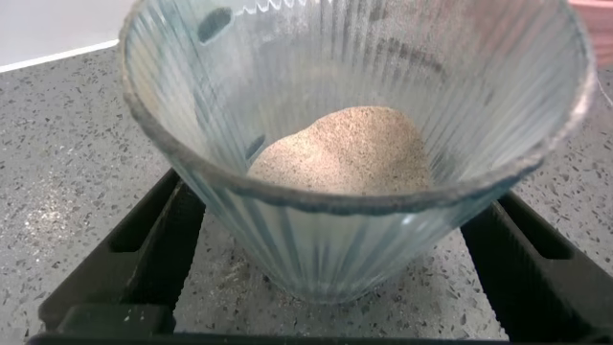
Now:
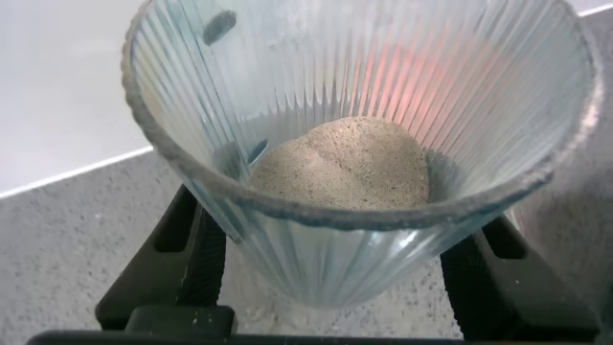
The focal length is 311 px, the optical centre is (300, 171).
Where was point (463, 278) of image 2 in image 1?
on the gripper
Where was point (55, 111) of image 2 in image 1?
out of view
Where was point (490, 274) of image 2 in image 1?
on the gripper
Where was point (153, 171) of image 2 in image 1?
[73, 79]
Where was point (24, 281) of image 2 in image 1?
out of view
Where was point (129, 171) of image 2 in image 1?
[34, 79]
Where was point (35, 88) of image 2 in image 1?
out of view
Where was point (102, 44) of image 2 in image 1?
out of view
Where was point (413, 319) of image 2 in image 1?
hidden
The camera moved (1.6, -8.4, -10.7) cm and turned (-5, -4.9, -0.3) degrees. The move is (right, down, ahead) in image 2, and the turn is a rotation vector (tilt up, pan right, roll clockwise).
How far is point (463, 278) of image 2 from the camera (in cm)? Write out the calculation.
In image 1: it moves with the camera, so can't triangulate
Depth: about 8.8 cm
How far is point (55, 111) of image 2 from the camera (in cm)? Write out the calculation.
In image 1: out of view, so can't triangulate
Depth: about 26.8 cm
